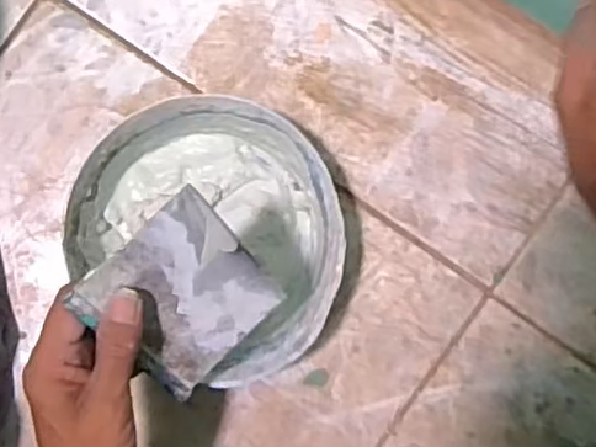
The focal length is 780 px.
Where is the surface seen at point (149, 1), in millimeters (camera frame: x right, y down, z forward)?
(-117, -173, 588)

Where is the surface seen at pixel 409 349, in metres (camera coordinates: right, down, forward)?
(0.073, 0.089, 0.598)

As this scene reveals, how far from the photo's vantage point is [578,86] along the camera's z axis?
40.8 cm

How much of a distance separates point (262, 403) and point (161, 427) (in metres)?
0.076

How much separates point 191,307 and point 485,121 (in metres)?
0.281

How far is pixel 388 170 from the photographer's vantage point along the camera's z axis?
0.602m

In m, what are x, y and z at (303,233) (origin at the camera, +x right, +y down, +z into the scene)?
(-0.001, 0.006, 0.583)

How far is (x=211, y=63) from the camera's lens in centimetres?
59.1

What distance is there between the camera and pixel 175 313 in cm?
43.8

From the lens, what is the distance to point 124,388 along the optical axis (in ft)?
1.317

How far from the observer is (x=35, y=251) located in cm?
57.9

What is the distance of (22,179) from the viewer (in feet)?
1.887

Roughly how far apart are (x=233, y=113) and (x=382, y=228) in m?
0.143

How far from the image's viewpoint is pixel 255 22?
1.942 feet

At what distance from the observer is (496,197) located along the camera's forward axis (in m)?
0.602
